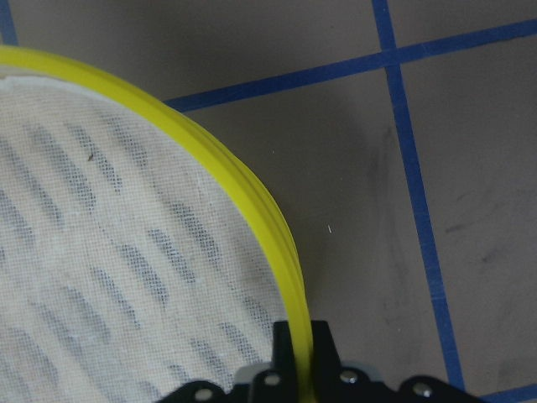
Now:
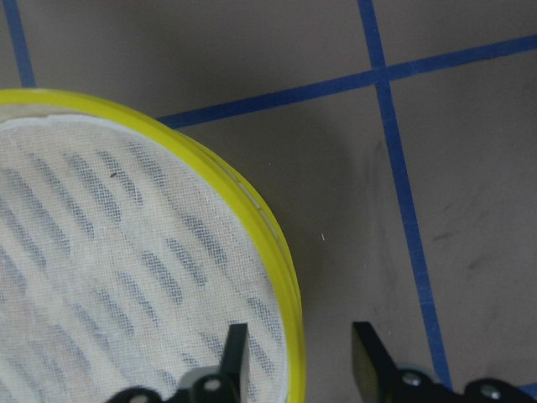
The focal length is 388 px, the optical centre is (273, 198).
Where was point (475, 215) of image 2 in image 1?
[489, 206]
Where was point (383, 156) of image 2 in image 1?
[394, 143]
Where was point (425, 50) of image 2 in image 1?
[438, 31]
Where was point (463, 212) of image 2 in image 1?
[477, 203]
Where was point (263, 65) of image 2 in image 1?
[266, 47]
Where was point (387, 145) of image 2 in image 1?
[397, 132]
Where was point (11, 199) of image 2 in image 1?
out of view
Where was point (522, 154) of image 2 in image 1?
out of view
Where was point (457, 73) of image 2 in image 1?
[472, 55]
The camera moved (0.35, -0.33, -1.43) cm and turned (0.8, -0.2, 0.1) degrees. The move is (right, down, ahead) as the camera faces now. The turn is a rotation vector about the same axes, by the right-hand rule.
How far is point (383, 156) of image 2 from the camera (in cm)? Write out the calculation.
In image 1: (394, 143)
Lens distortion: small
Corrected for the turn = (394, 143) rotated by (-0.8, 0.2, -0.1) degrees = (395, 148)
Disparity in x = 395 - 383 = 12 px
Pixels from centre = 395 - 273 = 122 px
Depth = (focal length · move right - pixels from centre · move ahead) / disparity = (388 · 0.35 - 122 · (-1.43)) / 12 = (135.8 - (-174.46)) / 12 = 310.26 / 12 = 25.9 cm
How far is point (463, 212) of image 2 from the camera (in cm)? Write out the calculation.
In image 1: (477, 203)
Lens distortion: small
Corrected for the turn = (477, 203) rotated by (-0.8, 0.2, -0.1) degrees = (479, 208)
Disparity in x = 479 - 463 = 16 px
Pixels from centre = 479 - 273 = 206 px
Depth = (focal length · move right - pixels from centre · move ahead) / disparity = (388 · 0.35 - 206 · (-1.43)) / 16 = (135.8 - (-294.58)) / 16 = 430.38 / 16 = 26.9 cm
